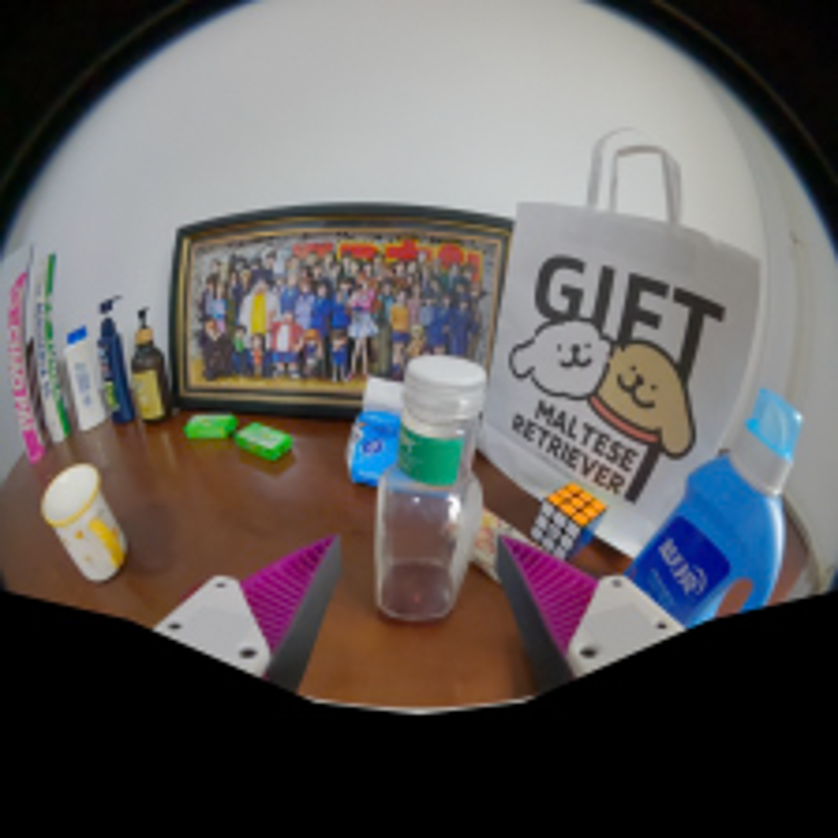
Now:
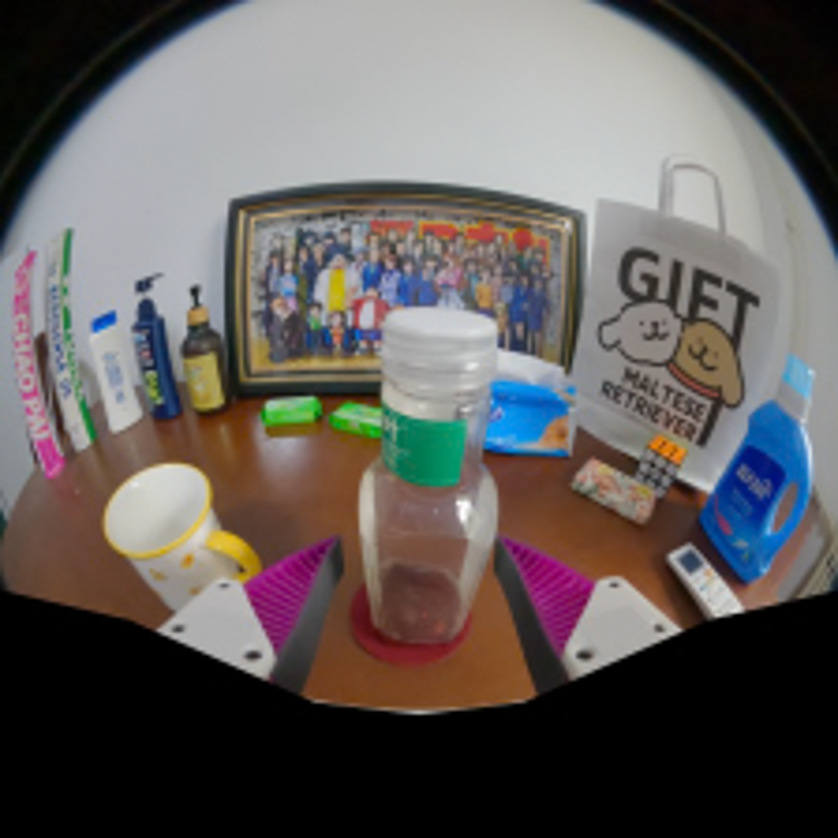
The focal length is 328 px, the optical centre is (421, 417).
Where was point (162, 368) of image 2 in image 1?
[119, 379]
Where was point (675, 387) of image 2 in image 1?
[597, 426]
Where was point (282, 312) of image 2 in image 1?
[213, 334]
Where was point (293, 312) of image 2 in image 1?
[222, 334]
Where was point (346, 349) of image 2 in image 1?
[265, 371]
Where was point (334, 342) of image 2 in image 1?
[255, 363]
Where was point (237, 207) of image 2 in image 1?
[183, 234]
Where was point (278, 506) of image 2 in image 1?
[168, 510]
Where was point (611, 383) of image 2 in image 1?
[522, 417]
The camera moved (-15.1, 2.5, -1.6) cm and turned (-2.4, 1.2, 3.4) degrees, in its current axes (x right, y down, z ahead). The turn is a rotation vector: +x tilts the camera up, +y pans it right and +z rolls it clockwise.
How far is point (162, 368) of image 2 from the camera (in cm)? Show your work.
Match in image 1: (119, 379)
Lens distortion: too large to triangulate
Depth ≈ 38.3 cm
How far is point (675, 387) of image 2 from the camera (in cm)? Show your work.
Match in image 1: (597, 426)
Lens distortion: too large to triangulate
Depth ≈ 32.4 cm
